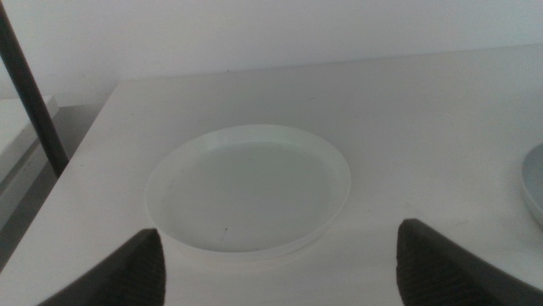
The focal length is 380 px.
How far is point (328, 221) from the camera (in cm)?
30.7
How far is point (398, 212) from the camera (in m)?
0.33
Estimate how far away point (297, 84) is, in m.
0.57
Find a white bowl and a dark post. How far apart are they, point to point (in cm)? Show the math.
White bowl: pixel (247, 187), depth ≈ 36.8 cm
Dark post: pixel (30, 85), depth ≈ 38.3 cm
Difference across the image ≈ 23.8 cm
Depth difference = 38.3 − 36.8 = 1.5 cm
Distance = √(difference across the image² + depth difference²) = √(23.8² + 1.5²) = 23.8 cm
